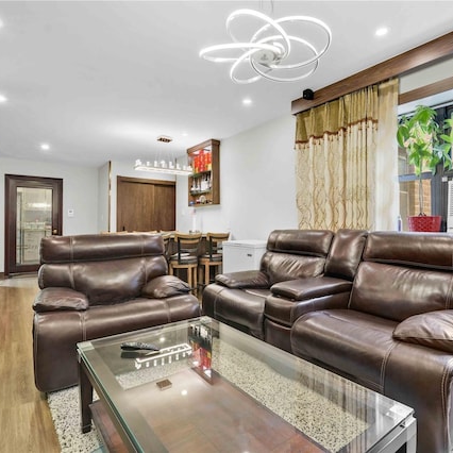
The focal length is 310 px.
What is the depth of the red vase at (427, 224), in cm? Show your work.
Opposite edges: (408, 223), (441, 223)
True size ≈ 28.1 cm
Size in the image = 441 - 408 = 33 px
Depth = focal length × true size / size in the image = 310 × 28.1 / 33 = 264.0 cm
